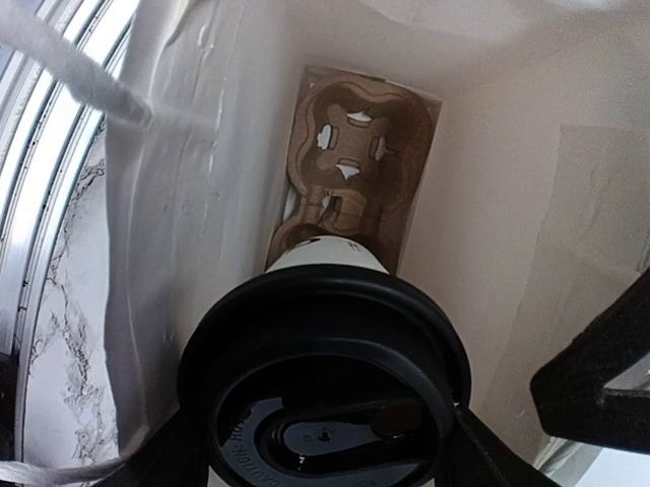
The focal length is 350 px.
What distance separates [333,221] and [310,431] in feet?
0.321

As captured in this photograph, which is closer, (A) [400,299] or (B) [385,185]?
(A) [400,299]

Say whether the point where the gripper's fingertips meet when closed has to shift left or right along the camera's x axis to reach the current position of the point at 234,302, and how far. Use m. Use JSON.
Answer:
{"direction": "left", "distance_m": 0.021}

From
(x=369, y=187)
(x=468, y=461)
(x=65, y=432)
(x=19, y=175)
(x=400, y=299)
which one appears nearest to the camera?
(x=468, y=461)

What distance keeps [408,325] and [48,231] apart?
0.848 feet

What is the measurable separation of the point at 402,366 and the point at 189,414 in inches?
2.08

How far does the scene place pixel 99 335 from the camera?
0.253 metres

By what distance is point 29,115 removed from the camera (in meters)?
0.178

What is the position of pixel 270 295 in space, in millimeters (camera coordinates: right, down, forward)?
(-11, 13, 84)

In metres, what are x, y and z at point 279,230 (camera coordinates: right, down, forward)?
(-0.017, -0.005, 0.160)

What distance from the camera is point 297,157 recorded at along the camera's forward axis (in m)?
0.154

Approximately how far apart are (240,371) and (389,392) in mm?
34

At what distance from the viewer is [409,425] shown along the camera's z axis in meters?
0.077

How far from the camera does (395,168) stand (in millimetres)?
158

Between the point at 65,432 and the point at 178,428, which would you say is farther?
the point at 65,432

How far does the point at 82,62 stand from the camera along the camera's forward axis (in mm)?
187

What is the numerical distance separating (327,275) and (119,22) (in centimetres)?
24.5

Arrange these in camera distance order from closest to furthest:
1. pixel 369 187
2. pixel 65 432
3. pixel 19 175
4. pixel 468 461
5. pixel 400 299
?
pixel 468 461 < pixel 400 299 < pixel 369 187 < pixel 19 175 < pixel 65 432

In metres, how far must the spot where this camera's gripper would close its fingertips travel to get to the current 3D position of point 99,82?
0.250

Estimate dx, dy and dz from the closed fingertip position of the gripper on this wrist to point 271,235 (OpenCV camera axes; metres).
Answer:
(-0.022, -0.054, 0.067)

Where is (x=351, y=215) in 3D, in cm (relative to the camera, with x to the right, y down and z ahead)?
(1.6, -1.2, 15.9)

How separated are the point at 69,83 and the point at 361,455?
10.71 inches

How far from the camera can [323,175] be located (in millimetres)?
155

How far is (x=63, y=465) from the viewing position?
0.257 meters

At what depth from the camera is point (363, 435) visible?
79 millimetres

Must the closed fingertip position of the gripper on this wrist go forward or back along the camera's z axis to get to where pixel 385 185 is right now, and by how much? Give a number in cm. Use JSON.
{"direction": "forward", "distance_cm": 6.5}
